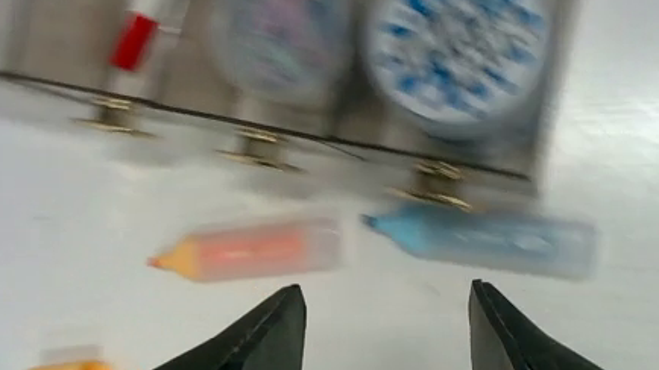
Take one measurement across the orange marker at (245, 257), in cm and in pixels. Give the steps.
True size ≈ 2.4 cm
Edges: (241, 227), (248, 277)
Apparent size = √((248 - 241)² + (277 - 227)²) = 50 px
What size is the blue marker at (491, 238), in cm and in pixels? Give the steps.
True size ≈ 10.2 cm
Edges: (364, 221), (594, 253)
Apparent size = √((594 - 364)² + (253 - 221)²) = 232 px
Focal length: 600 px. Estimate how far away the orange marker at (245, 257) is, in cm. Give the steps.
Depth = focal length × true size / apparent size = 600 × 2.4 / 50 = 28.8 cm
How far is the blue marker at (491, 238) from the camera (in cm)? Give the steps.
Depth = focal length × true size / apparent size = 600 × 10.2 / 232 = 26.4 cm
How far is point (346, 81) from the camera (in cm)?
24.1
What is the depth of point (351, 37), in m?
0.234
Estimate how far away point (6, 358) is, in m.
0.329
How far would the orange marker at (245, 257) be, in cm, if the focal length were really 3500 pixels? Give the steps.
Depth = focal length × true size / apparent size = 3500 × 2.4 / 50 = 168.0 cm
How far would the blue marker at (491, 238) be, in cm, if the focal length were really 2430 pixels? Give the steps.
Depth = focal length × true size / apparent size = 2430 × 10.2 / 232 = 106.8 cm
